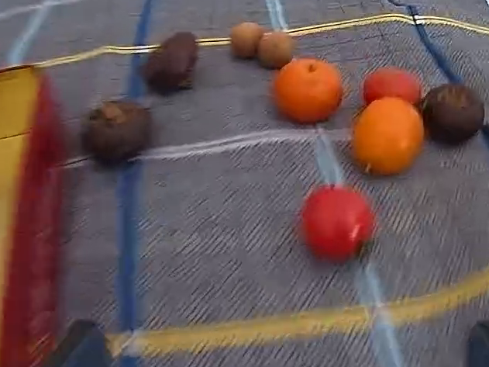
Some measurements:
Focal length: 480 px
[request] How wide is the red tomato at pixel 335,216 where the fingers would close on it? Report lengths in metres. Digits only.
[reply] 0.031
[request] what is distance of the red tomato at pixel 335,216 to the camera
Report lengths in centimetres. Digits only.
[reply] 19.7
